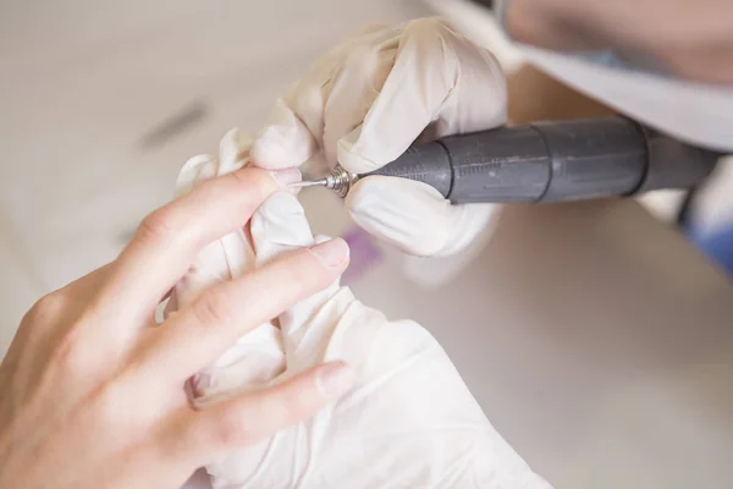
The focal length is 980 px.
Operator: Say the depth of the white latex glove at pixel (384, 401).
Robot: Somewhere near 0.31 metres.
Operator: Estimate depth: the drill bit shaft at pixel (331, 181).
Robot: Depth: 0.33 metres.
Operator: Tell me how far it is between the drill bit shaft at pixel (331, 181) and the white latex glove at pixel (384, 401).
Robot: Straight line: 0.08 metres.
